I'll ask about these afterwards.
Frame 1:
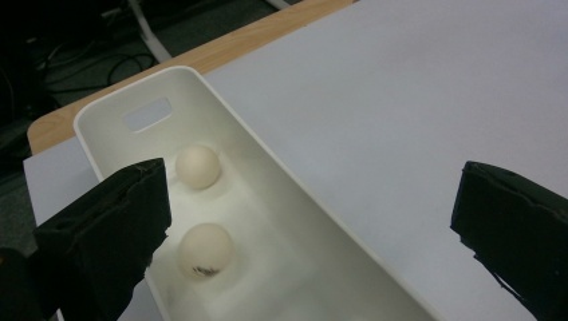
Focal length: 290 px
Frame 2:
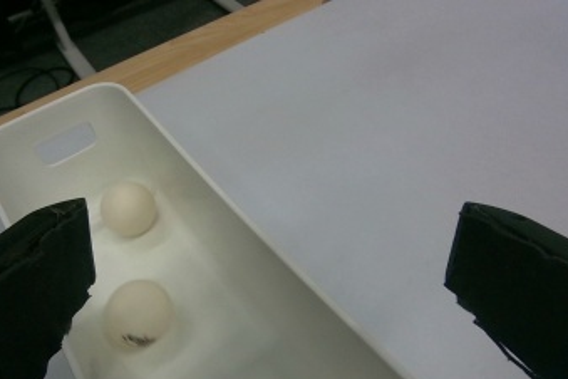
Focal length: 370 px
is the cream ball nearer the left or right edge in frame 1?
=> left
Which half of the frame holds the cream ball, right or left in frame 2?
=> left
